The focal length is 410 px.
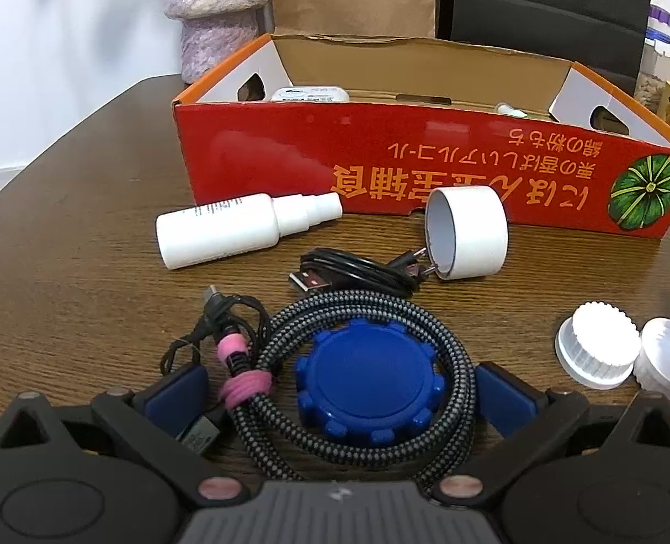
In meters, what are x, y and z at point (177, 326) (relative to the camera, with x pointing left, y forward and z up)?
(0.073, 0.180, -0.025)

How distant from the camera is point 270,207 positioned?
205 mm

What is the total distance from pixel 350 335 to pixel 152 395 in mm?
74

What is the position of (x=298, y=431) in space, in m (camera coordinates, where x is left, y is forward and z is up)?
(0.011, 0.120, -0.049)

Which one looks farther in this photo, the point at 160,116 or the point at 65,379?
the point at 160,116

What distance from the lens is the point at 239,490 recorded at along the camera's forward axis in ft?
0.196

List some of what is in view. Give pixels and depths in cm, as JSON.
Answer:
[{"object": "worktop", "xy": [69, 285], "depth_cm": 20.0}, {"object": "blue cap", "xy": [370, 390], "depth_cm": 13.4}]

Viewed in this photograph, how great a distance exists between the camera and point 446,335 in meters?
0.149

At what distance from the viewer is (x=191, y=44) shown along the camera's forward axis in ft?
1.420

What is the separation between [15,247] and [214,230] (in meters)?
0.172

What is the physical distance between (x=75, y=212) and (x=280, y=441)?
0.769 feet

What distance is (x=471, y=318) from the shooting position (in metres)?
0.182

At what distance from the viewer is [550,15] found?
1.172 feet

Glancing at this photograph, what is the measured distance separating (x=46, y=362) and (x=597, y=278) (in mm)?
293

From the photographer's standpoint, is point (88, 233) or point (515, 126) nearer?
point (515, 126)

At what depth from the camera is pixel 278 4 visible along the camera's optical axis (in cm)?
44.5

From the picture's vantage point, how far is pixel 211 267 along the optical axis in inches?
8.23

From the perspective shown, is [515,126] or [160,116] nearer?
[515,126]
